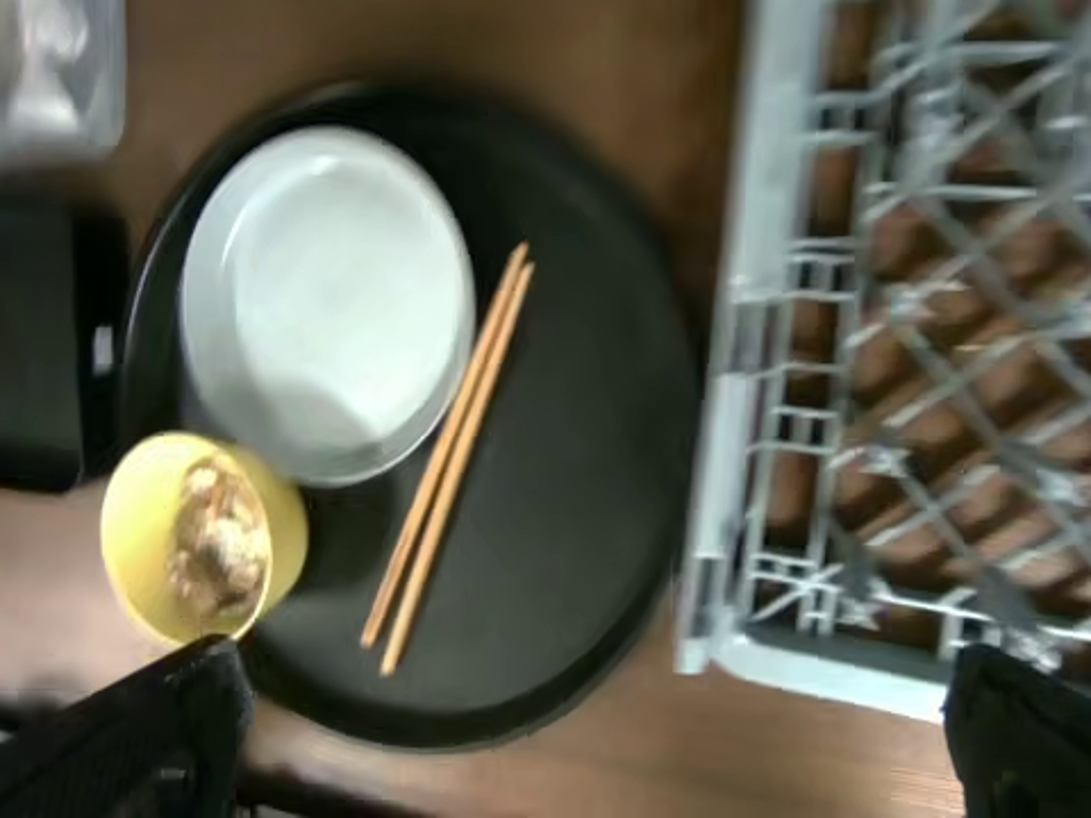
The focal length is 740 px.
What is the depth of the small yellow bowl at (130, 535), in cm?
43.7
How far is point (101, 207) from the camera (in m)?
0.472
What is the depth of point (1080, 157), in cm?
28.7
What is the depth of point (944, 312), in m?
0.315
